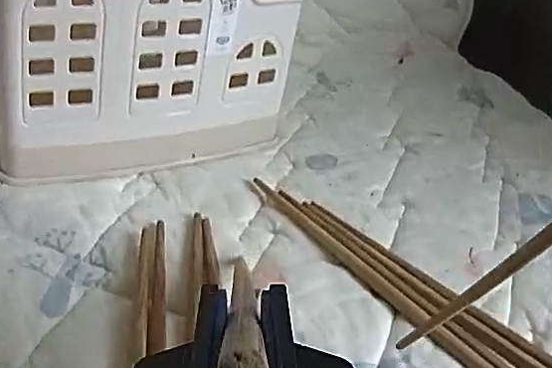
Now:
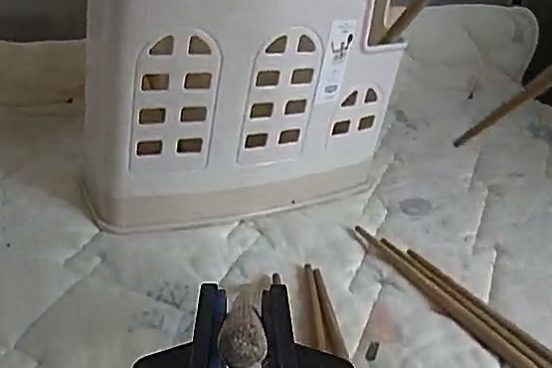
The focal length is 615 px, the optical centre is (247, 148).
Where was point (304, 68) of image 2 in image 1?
[192, 18]
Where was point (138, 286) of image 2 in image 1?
[27, 233]
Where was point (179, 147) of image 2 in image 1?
[70, 98]
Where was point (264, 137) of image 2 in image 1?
[155, 89]
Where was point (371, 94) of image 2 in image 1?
[269, 47]
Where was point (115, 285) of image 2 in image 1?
[6, 231]
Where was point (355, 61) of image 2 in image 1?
[247, 12]
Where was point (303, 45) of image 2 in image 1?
out of view
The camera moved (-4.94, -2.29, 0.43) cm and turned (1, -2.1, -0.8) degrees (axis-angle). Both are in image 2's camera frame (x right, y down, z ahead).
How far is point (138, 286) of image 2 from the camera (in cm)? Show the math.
Same point in image 1: (27, 233)
Lens distortion: too large to triangulate
Depth by eye ≈ 30.6 cm
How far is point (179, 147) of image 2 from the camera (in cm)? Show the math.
Same point in image 1: (70, 98)
Lens distortion: too large to triangulate
Depth by eye ≈ 33.1 cm
